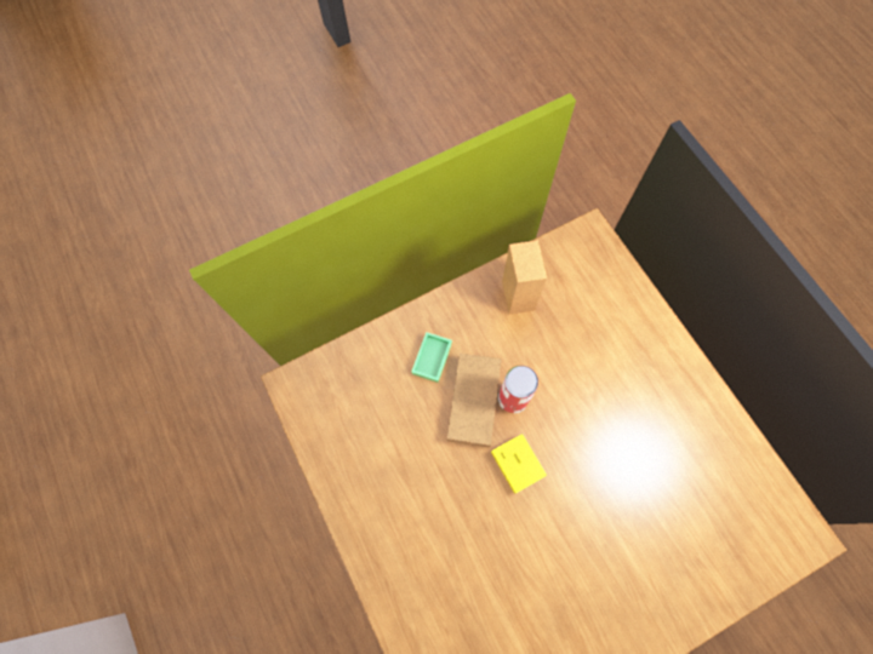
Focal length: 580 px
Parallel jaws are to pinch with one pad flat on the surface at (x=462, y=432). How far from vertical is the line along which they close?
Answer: 1 deg
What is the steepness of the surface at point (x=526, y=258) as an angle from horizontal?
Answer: 0 deg
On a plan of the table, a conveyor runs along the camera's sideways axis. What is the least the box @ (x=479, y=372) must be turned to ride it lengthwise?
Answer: 81 deg
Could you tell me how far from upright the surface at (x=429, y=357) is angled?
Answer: 89 deg
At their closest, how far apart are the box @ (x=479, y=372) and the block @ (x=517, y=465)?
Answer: 0.8 centimetres
